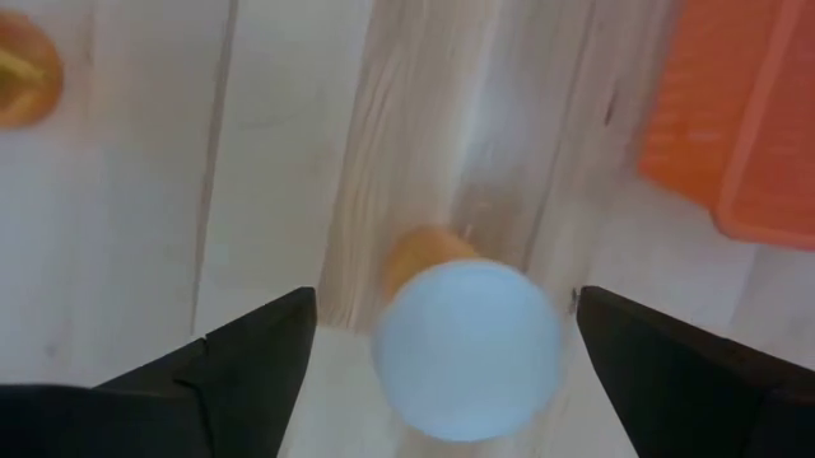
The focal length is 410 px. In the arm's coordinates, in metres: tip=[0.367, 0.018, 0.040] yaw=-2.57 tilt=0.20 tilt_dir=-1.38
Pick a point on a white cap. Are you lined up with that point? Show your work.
White cap: pixel (467, 335)
Going straight down, the gripper lands at: (449, 301)
Offset right in the picture: about 0.001 m
Offset up in the picture: about -0.002 m
Picture right, in the arm's axes = (cos(yaw), sin(yaw)) = (cos(-2.57), sin(-2.57)) = (-0.841, -0.541)
Picture up, in the arm's axes = (-sin(yaw), cos(yaw)) = (0.541, -0.841)
Move = offset right * picture right + offset up * picture up = 0.001 * (-0.841, -0.541) + (-0.002) * (0.541, -0.841) = (-0.002, 0.001) m
New position = tip + move = (0.367, 0.018) + (-0.002, 0.001) = (0.365, 0.019) m
Length of the move = sqrt((-0.002)^2 + 0.001^2) = 0.002 m
Lined up (within 0.02 m)? 0.002 < 0.02, so yes
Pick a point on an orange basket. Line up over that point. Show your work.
Orange basket: pixel (729, 148)
Going straight down, the gripper lands at: (449, 301)
Offset right in the picture: about 0.070 m
Offset up in the picture: about 0.041 m
Picture right, in the arm's axes = (cos(yaw), sin(yaw)) = (cos(-2.57), sin(-2.57)) = (-0.841, -0.541)
Picture up, in the arm's axes = (-sin(yaw), cos(yaw)) = (0.541, -0.841)
Move = offset right * picture right + offset up * picture up = 0.070 * (-0.841, -0.541) + 0.041 * (0.541, -0.841) = (-0.037, -0.072) m
New position = tip + move = (0.367, 0.018) + (-0.037, -0.072) = (0.330, -0.054) m
Length of the move = sqrt((-0.037)^2 + (-0.072)^2) = 0.081 m
Already lined up (within 0.02 m)? 0.081 >= 0.02, so no
